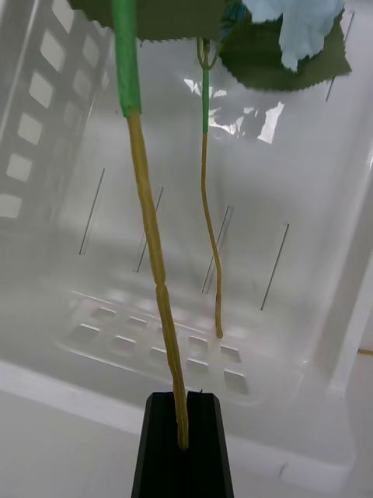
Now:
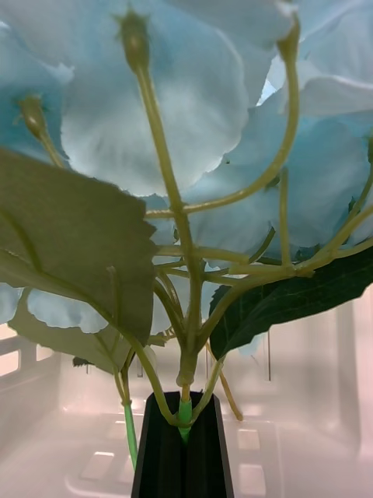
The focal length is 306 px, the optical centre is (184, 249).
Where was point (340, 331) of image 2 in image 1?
[343, 282]
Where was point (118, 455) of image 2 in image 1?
[104, 333]
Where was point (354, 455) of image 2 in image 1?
[324, 386]
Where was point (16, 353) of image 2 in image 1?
[18, 202]
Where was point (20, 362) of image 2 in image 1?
[19, 214]
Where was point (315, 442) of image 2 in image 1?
[290, 370]
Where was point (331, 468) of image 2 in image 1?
[304, 390]
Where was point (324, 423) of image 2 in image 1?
[297, 359]
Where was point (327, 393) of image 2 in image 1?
[309, 334]
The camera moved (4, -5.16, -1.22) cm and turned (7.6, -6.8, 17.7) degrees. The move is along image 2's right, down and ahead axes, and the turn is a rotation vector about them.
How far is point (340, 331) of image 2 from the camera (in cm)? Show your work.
Same point in image 1: (343, 282)
Lens distortion: small
With the camera's turn undone = (343, 282) rotated by (-7.6, 6.8, -17.7) degrees = (404, 266)
Parallax in y = 266 - 331 = -65 px
Pixels from centre = 266 - 249 = 17 px
Depth = (focal length × move down - pixels from centre × move ahead) / parallax = (306 × (-5.16) - 17 × (-1.22)) / (-65) = (-1578.96 - (-20.74)) / (-65) = -1558.22 / (-65) = 24.0 cm
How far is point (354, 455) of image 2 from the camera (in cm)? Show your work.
Same point in image 1: (324, 386)
Lens distortion: too large to triangulate
Depth ≈ 20.2 cm
